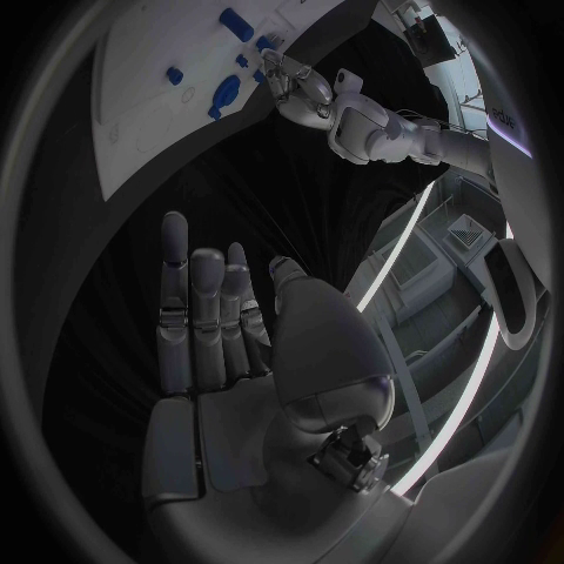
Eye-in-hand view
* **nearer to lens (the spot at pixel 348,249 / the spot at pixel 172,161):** the spot at pixel 172,161
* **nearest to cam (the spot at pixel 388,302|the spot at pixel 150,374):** the spot at pixel 150,374
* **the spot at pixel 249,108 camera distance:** 404 mm
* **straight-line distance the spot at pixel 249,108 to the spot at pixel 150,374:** 1170 mm
